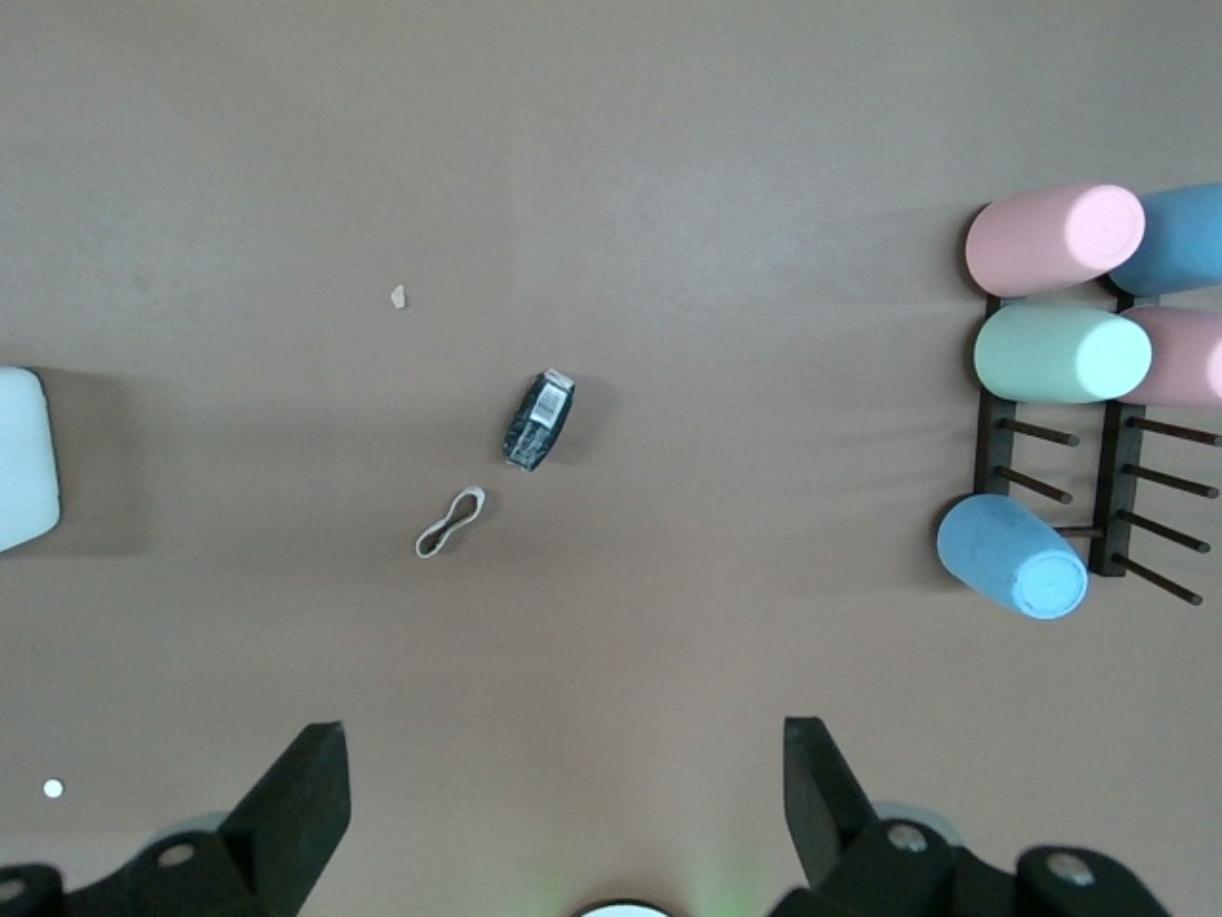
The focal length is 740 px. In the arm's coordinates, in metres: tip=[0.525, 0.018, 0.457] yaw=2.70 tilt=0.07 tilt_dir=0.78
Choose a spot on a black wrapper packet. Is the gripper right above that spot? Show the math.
Black wrapper packet: at (541, 419)
Spot straight below the gripper: (611, 430)
Error right in the picture: about -0.051 m
Error up in the picture: about 0.018 m
Picture right, in the arm's axes = (cos(yaw), sin(yaw)) = (cos(2.70), sin(2.70)) = (-0.904, 0.427)
Picture up, in the arm's axes = (-sin(yaw), cos(yaw)) = (-0.427, -0.904)
Move = error right * picture right + error up * picture up = -0.051 * (-0.904, 0.427) + 0.018 * (-0.427, -0.904) = (0.038, -0.038) m
Goal = tip + move = (0.525, 0.018) + (0.038, -0.038) = (0.563, -0.020) m
Distance to move = sqrt(0.038^2 + (-0.038)^2) = 0.054 m
Lined up (within 0.02 m)? 0.054 >= 0.02, so no
